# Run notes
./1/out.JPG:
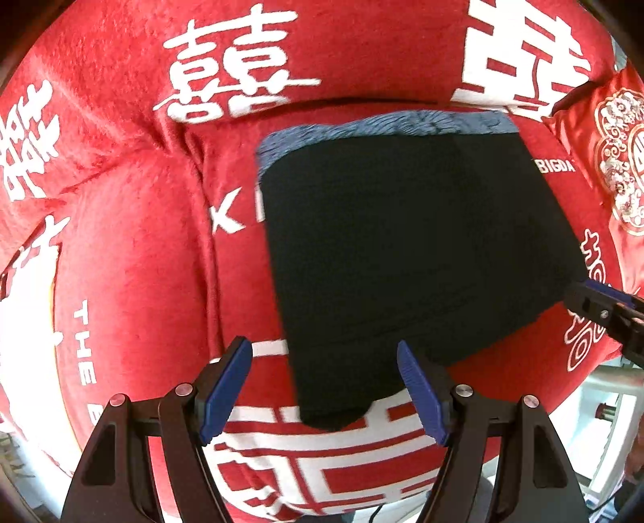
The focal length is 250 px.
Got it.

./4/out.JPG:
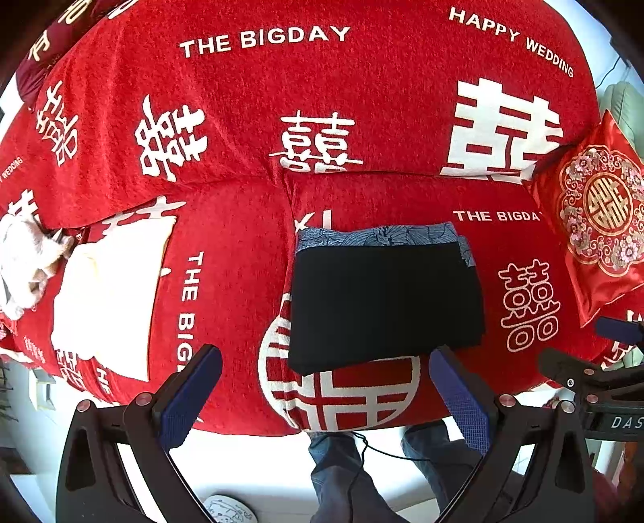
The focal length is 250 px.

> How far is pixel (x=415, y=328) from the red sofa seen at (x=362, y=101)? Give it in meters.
0.391 metres
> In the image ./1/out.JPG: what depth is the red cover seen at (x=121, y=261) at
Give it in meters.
0.211 metres
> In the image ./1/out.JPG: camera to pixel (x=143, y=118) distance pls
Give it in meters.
0.180 metres
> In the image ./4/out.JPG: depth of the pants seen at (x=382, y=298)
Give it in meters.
0.328 metres
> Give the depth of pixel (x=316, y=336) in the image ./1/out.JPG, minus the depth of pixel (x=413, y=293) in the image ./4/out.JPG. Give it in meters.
-0.188 metres
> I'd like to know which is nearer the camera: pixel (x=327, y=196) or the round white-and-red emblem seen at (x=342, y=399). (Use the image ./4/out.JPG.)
The round white-and-red emblem seen at (x=342, y=399)
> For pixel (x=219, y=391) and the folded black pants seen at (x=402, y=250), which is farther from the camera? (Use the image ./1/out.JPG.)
The folded black pants seen at (x=402, y=250)
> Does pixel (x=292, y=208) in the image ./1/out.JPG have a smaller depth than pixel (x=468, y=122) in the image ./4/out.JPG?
Yes
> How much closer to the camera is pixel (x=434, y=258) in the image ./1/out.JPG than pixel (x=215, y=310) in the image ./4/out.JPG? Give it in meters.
0.267 metres
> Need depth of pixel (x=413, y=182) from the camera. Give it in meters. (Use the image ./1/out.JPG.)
0.147 metres
